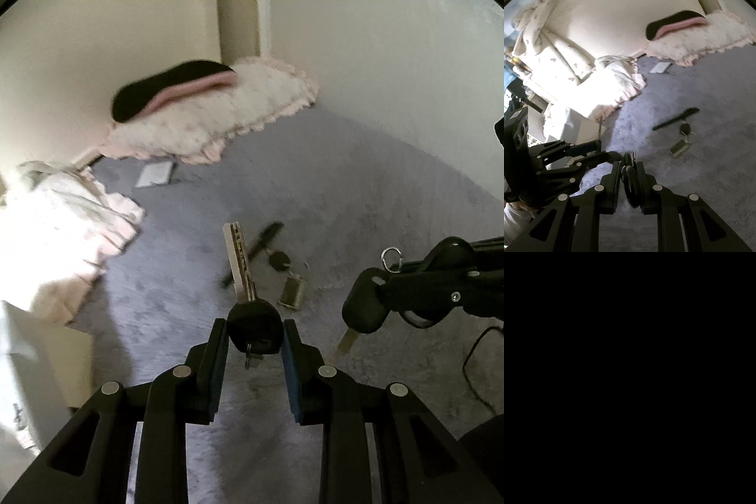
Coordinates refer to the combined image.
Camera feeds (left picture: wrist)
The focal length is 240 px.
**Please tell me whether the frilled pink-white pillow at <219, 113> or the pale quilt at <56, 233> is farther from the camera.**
The frilled pink-white pillow.

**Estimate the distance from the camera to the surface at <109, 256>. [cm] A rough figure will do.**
Approx. 35 cm.

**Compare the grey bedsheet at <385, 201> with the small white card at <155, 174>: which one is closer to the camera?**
The grey bedsheet.

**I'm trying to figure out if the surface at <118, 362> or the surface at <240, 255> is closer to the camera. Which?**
The surface at <240, 255>.

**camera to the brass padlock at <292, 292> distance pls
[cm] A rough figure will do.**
Approx. 30 cm.

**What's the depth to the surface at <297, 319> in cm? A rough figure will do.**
Approx. 28 cm.

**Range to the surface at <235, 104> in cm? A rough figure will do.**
Approx. 58 cm.

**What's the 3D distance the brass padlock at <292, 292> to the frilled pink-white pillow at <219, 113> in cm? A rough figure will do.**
Approx. 50 cm.

